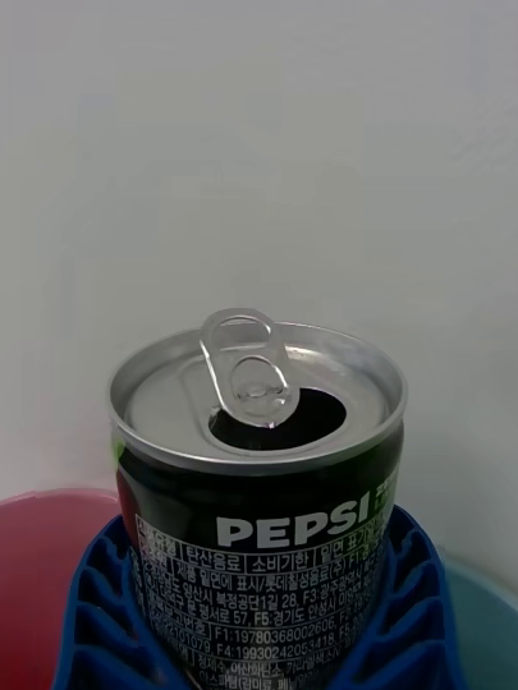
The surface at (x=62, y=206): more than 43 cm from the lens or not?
no

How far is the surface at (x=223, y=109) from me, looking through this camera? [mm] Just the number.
175

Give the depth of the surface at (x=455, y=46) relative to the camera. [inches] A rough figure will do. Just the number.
6

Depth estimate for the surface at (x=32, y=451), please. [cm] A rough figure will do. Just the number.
30

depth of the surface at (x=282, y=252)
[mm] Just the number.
189

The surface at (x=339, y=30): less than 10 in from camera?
yes

